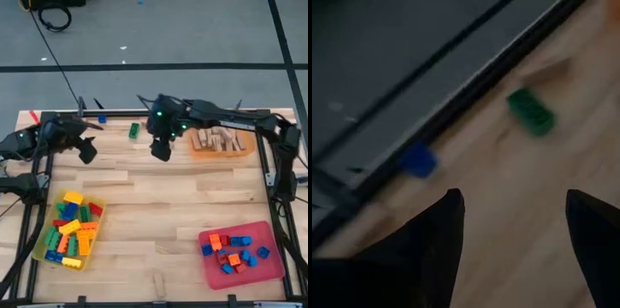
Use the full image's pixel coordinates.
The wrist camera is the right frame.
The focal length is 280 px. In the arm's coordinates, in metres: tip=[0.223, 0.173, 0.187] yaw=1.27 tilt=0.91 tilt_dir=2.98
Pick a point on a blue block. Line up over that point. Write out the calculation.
Blue block: at (419, 160)
Where the gripper would land: (540, 276)
Gap right in the image ~ -0.129 m
Gap up in the image ~ 0.128 m
Image right, in the arm's axes = (cos(yaw), sin(yaw)) = (cos(1.27), sin(1.27)) = (0.296, 0.955)
Image up, in the arm's axes = (-sin(yaw), cos(yaw)) = (-0.955, 0.296)
Move = gap right * image right + gap up * image up = -0.129 * (0.296, 0.955) + 0.128 * (-0.955, 0.296) = (-0.160, -0.085) m
Target = tip + move = (0.223, 0.173) + (-0.160, -0.085) = (0.063, 0.088) m
Length of the move = sqrt((-0.160)**2 + (-0.085)**2) = 0.181 m
Already lined up (within 0.02 m)? 0.181 >= 0.02, so no
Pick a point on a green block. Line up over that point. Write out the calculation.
Green block: at (530, 111)
Where the gripper would land: (540, 276)
Gap right in the image ~ 0.006 m, ignoring height (the point only appears left of the landing spot because of the viewpoint)
Gap up in the image ~ 0.182 m
Image right, in the arm's axes = (cos(yaw), sin(yaw)) = (cos(1.27), sin(1.27)) = (0.296, 0.955)
Image up, in the arm's axes = (-sin(yaw), cos(yaw)) = (-0.955, 0.296)
Move = gap right * image right + gap up * image up = 0.006 * (0.296, 0.955) + 0.182 * (-0.955, 0.296) = (-0.172, 0.060) m
Target = tip + move = (0.223, 0.173) + (-0.172, 0.060) = (0.051, 0.233) m
Length of the move = sqrt((-0.172)**2 + 0.060**2) = 0.182 m
Already lined up (within 0.02 m)? 0.182 >= 0.02, so no
